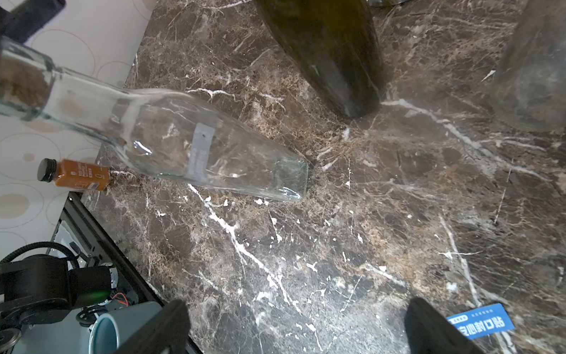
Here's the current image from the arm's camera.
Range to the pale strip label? About 16.9 centimeters.
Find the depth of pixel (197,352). Approximately 35.5 centimeters.
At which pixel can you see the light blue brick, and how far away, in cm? I'd need a view that shows the light blue brick, and this one doesn't.
